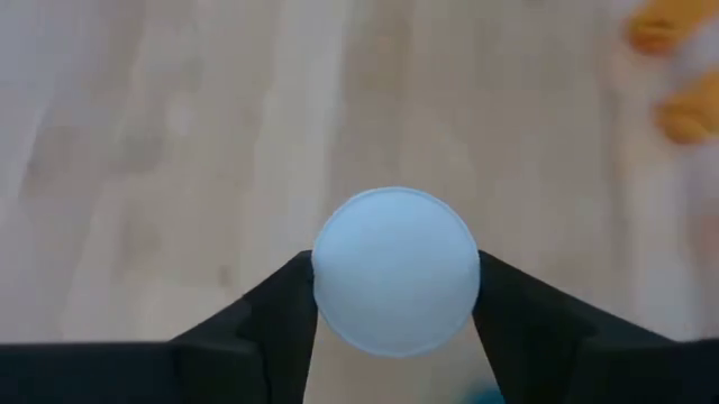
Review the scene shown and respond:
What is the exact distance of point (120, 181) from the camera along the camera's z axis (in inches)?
8.77

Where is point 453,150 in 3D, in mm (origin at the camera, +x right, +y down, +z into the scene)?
(59, -35, 235)

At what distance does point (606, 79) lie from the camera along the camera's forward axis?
0.25 meters

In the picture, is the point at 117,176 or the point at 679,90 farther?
the point at 679,90

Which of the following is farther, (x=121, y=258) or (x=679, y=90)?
(x=679, y=90)

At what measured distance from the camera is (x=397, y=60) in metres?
0.25

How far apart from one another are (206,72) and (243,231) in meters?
0.11

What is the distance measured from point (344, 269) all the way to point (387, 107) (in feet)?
0.55

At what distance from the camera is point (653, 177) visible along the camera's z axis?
235 mm

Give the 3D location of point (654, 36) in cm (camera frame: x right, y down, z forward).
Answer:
(20.3, -11.7, 25.0)

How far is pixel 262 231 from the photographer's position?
21.8 cm

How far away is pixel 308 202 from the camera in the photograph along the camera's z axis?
8.81 inches

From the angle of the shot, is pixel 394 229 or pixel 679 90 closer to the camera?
pixel 394 229

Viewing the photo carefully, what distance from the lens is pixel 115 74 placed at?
0.788ft

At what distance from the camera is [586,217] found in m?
0.23

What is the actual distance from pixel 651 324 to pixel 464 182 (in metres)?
0.14

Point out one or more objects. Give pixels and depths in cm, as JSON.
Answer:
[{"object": "white cap", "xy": [337, 294], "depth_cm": 9.5}, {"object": "medicine bottle", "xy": [393, 269], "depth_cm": 9.5}]

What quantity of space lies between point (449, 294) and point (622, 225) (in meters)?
0.20
